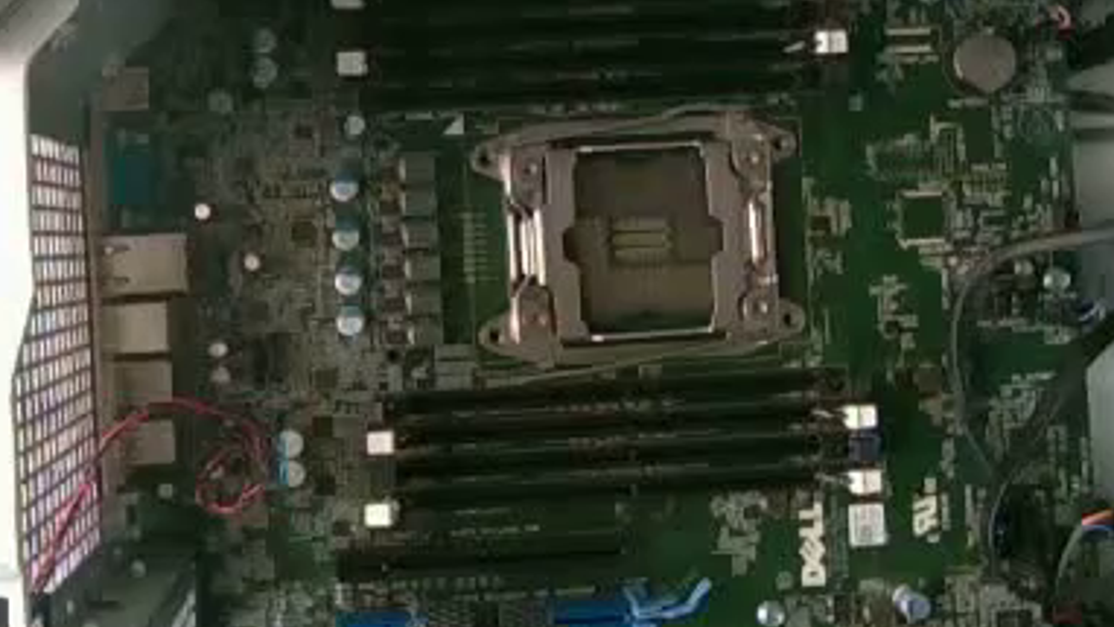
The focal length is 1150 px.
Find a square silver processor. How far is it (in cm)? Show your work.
Pixel: (640, 220)
Edges: (508, 247), (770, 229)
Apparent size = √((770 - 508)² + (247 - 229)²) = 263 px
Physical size ≈ 8.2 cm
Distance = focal length × physical size / apparent size = 1150 × 8.2 / 263 = 35.9 cm
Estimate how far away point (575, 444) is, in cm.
35.9
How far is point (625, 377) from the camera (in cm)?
36.0
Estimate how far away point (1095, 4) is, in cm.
37.9
